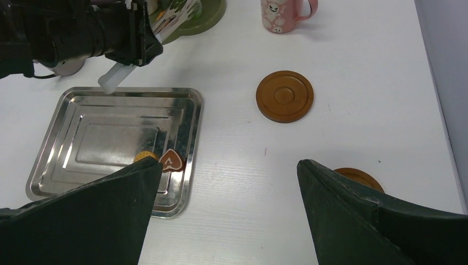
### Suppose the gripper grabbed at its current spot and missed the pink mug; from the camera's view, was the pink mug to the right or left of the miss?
Right.

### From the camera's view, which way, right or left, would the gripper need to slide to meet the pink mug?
Right.

